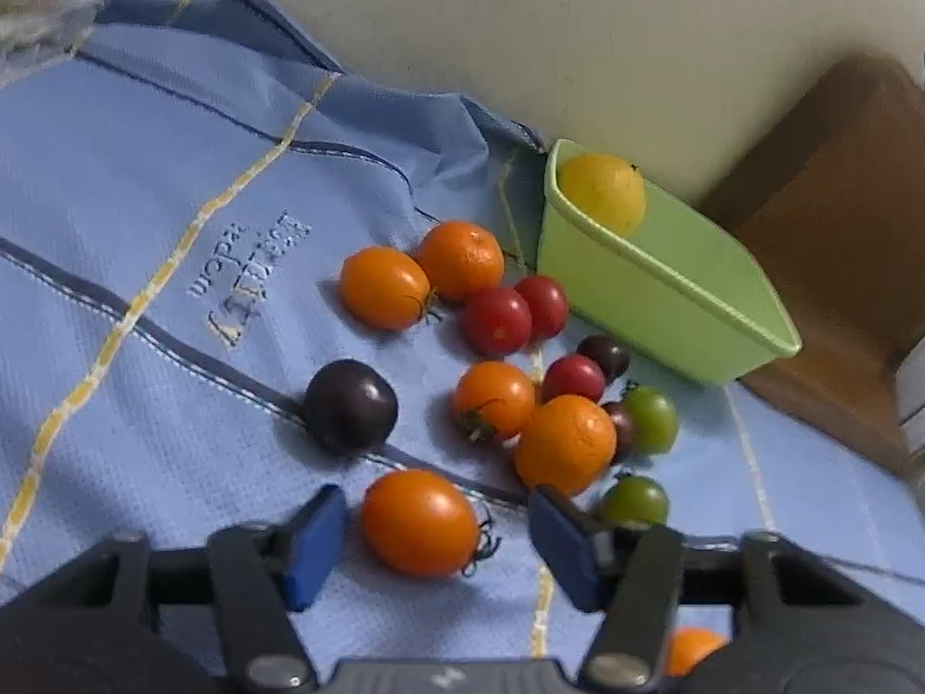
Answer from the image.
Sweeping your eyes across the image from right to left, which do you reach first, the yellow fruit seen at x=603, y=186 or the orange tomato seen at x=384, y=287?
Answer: the yellow fruit
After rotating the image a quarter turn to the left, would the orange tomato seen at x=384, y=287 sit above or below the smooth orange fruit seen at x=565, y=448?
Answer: below
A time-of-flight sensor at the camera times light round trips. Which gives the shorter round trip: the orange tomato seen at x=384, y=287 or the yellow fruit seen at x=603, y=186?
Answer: the orange tomato
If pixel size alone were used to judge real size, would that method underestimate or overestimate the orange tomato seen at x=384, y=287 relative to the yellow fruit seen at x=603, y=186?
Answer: overestimate
